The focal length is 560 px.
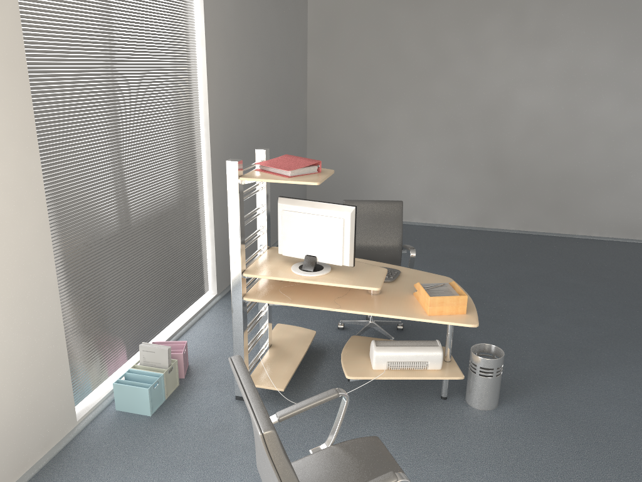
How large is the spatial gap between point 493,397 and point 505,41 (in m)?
4.83

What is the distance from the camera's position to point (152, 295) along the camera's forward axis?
13.6 ft

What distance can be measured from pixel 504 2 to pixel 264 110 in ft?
10.6

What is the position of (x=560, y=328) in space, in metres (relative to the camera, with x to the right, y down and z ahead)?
(2.02, 0.74, 4.68)

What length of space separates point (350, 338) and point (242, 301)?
89 cm

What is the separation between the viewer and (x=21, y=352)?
2.82 m

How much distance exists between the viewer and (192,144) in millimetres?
4575

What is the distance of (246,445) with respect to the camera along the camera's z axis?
126 inches

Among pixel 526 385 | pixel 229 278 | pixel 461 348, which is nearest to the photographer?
pixel 526 385

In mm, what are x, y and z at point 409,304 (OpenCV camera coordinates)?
(527, 380, 3324)

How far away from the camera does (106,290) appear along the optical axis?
3.60 meters

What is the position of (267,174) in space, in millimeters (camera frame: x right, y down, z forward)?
(-313, -386, 3247)

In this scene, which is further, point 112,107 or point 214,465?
point 112,107

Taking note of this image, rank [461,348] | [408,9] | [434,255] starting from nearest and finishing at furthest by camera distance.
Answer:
[461,348] < [434,255] < [408,9]

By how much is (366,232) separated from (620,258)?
3669mm

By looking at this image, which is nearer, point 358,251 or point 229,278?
point 358,251

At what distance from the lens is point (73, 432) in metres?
3.25

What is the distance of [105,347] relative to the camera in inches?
143

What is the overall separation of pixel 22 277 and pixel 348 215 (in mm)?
1748

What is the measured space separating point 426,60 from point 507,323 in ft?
12.3

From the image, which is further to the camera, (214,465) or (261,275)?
(261,275)

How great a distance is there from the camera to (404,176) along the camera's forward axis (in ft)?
24.7

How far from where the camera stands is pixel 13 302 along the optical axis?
8.99 feet
